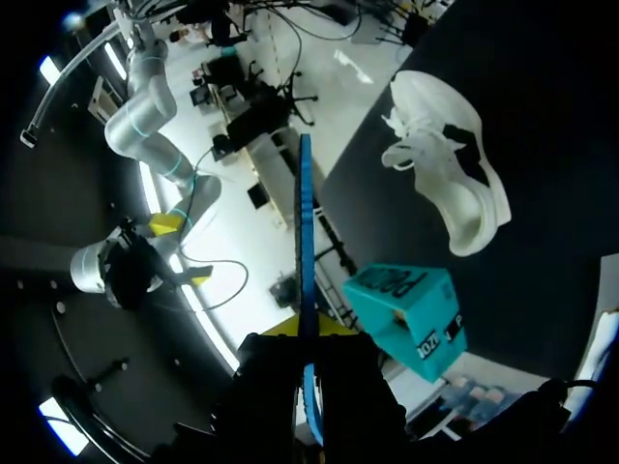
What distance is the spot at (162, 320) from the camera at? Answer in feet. Along the camera's viewing axis, the spot at (162, 320) is 7.8 ft out.
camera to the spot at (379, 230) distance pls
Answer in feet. The distance from the camera to the spot at (379, 230) is 2.0 ft.
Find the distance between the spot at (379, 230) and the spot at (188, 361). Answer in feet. The real-world distance between the spot at (379, 230) and the spot at (188, 361) is approximately 11.2 ft.
